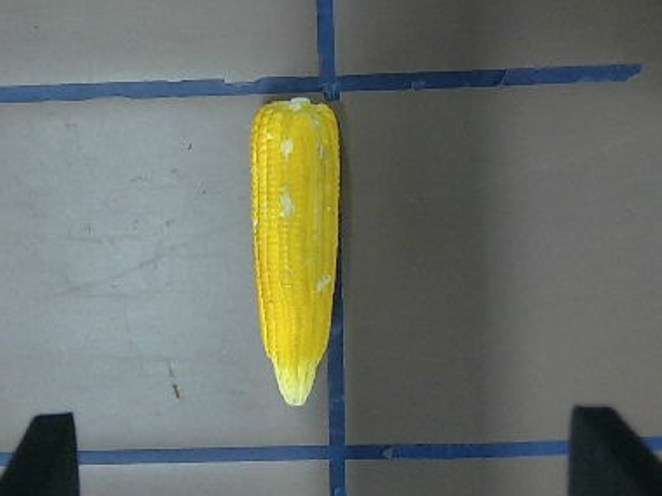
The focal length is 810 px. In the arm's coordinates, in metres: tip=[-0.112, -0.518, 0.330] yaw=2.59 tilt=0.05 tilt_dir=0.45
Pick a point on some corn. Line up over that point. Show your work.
Corn: at (293, 154)
Going straight down, the gripper lands at: (291, 169)
Gap right in the picture ≈ 0.002 m
Gap up in the picture ≈ 0.008 m
Picture right, in the arm's axes = (cos(yaw), sin(yaw)) = (cos(2.59), sin(2.59)) = (-0.852, 0.524)
Picture up, in the arm's axes = (-sin(yaw), cos(yaw)) = (-0.524, -0.852)
Move = gap right × picture right + gap up × picture up = 0.002 × (-0.852, 0.524) + 0.008 × (-0.524, -0.852) = (-0.006, -0.006) m
Target = tip + move = (-0.112, -0.518) + (-0.006, -0.006) = (-0.118, -0.524) m
Distance to move = √((-0.006)² + (-0.006)²) = 0.008 m
Already lined up (within 0.02 m)? 0.008 < 0.02, so yes
